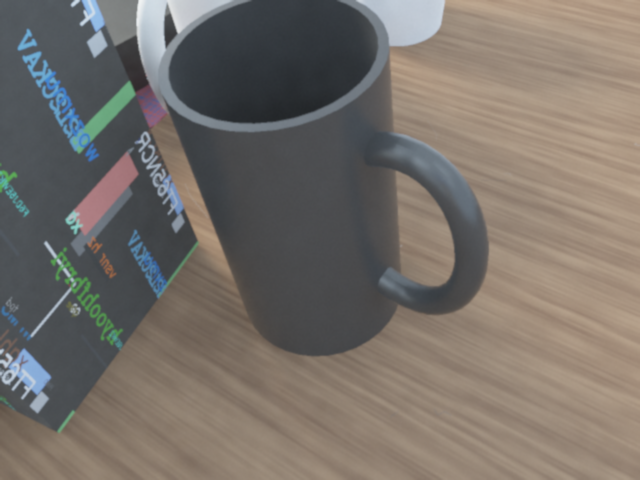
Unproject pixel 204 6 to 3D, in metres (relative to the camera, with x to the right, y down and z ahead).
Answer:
(-0.048, -0.098, 0.275)

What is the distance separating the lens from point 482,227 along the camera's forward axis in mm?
180

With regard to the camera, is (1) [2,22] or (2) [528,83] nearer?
(1) [2,22]

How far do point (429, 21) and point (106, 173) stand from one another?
0.211 metres

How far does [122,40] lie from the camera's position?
1.054 feet

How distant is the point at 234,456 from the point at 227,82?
0.420 ft

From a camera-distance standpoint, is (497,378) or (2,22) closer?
(2,22)

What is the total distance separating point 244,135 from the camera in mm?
164

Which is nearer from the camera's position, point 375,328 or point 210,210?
point 210,210

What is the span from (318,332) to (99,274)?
8.2 cm

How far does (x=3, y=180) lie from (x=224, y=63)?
76 millimetres

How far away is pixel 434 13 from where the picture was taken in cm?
35.7

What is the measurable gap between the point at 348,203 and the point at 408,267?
0.288ft

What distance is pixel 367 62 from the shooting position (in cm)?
20.2

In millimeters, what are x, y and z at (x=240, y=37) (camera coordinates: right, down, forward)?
(-25, -64, 209)

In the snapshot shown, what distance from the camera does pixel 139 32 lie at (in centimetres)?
25.5

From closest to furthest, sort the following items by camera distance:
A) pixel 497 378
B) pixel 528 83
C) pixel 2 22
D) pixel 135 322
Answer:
pixel 2 22 → pixel 497 378 → pixel 135 322 → pixel 528 83

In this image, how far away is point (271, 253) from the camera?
7.97 inches

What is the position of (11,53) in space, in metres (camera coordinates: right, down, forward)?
(-0.084, -0.051, 0.180)

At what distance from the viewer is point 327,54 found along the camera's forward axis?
0.215 metres

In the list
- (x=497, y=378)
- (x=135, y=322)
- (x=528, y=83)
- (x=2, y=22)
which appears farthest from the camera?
(x=528, y=83)

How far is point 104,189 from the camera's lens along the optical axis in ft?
0.748

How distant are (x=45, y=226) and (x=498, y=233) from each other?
6.91 inches
